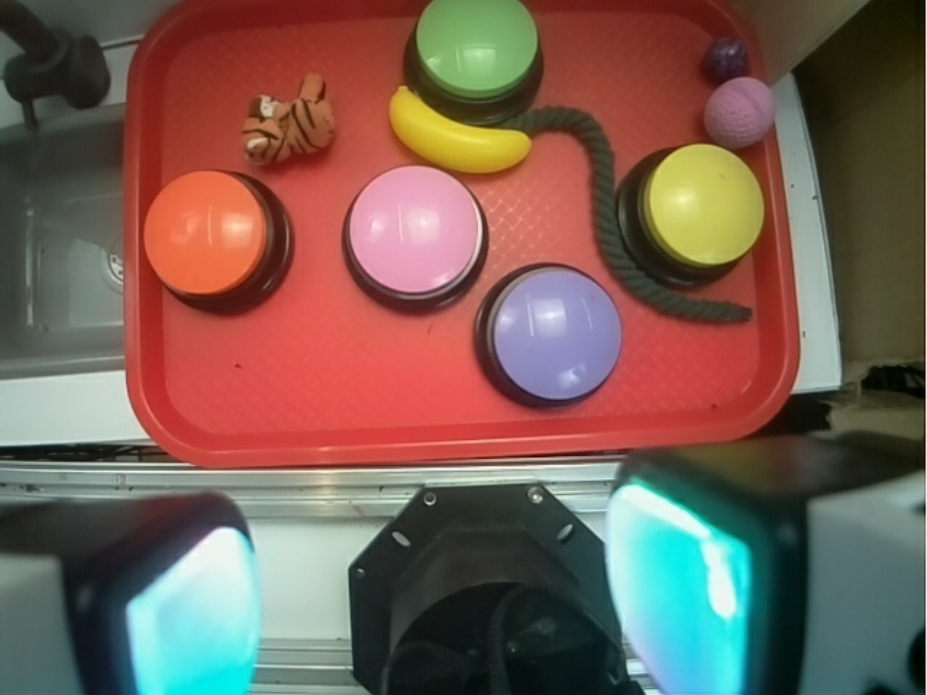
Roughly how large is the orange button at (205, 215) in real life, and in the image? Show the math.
Physical size: about 7.1 cm
Edge pixels: (205, 171), (205, 294)
Apparent size = 294 - 171 = 123 px
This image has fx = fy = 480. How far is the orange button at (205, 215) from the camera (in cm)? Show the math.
Distance = focal length * physical size / apparent size = 480 * 7.1 / 123 = 27.7 cm
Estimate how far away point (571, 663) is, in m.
0.19
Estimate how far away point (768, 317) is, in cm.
29.5
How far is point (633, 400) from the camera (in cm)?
29.5
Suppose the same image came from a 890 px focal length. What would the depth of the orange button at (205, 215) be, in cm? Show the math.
Distance = focal length * physical size / apparent size = 890 * 7.1 / 123 = 51.4 cm
